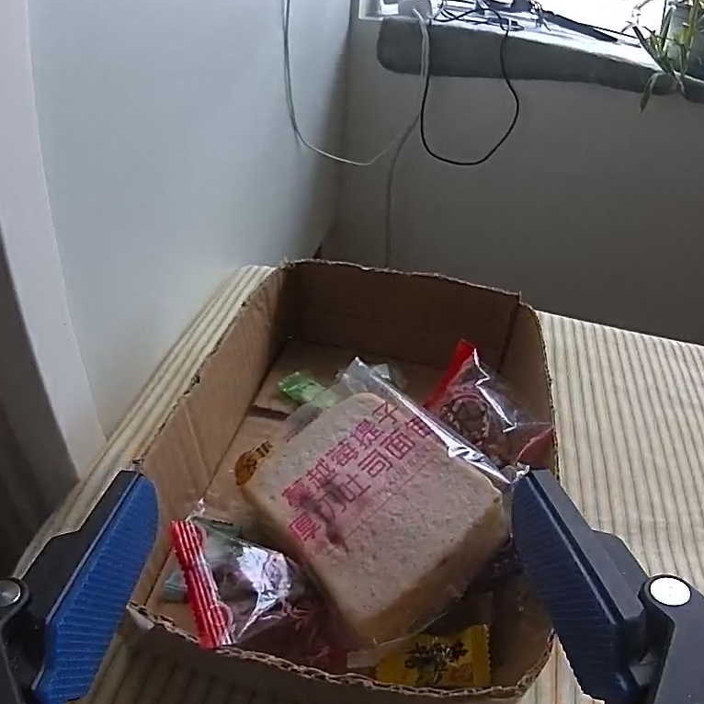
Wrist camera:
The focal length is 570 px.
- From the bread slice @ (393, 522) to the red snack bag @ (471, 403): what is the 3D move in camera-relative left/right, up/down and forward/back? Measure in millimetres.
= right by 47, up by 38 and forward by 71
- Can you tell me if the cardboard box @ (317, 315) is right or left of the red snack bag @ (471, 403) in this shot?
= left
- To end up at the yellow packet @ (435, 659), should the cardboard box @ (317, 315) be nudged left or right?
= right
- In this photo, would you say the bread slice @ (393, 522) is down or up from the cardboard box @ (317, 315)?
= down
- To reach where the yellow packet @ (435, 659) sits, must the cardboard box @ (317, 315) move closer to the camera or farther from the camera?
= closer
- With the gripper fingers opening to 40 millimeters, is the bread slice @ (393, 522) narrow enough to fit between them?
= No.
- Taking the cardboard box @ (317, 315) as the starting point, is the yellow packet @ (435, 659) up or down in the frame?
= down
